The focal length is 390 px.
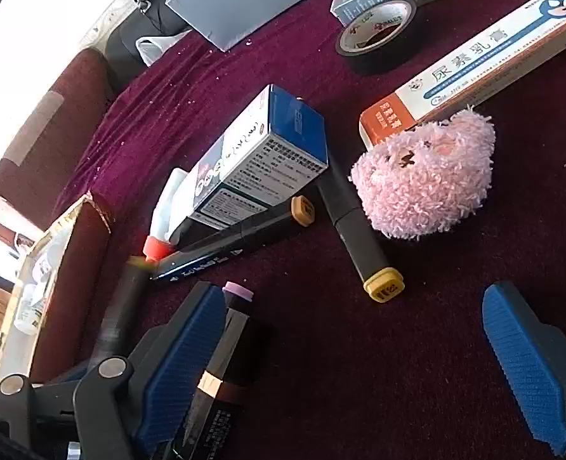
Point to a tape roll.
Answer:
[382, 33]

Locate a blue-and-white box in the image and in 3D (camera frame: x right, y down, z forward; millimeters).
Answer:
(258, 157), at (-11, -31, 164)

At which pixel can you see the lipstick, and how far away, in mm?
(220, 379), 153 mm

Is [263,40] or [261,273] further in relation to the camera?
[263,40]

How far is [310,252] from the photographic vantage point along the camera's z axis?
0.580ft

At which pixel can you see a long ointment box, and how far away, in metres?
(499, 55), 0.132 metres

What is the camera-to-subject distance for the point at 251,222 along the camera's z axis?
194 mm

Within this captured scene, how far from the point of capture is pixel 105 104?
5.381 ft

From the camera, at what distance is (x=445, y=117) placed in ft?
0.475

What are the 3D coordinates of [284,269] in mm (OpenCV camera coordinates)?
(1, 18, 182)

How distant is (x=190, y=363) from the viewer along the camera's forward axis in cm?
9.4

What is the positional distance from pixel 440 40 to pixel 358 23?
2.46 inches

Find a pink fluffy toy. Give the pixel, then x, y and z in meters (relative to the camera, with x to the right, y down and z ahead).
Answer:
(426, 176), at (0.045, -0.017, 0.116)

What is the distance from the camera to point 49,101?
1433 millimetres

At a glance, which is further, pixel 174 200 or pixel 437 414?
pixel 174 200

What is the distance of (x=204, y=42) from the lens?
0.495 meters

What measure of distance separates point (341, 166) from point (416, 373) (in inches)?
3.85

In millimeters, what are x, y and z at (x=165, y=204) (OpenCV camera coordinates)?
(-78, -15, 251)

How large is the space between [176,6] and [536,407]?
43.7cm

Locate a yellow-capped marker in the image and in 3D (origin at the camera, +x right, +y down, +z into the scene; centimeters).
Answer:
[356,233], at (2.8, 0.1, 14.7)

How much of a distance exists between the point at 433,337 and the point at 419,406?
0.078 ft

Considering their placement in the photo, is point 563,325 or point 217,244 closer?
point 563,325

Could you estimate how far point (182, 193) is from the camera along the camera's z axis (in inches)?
8.85
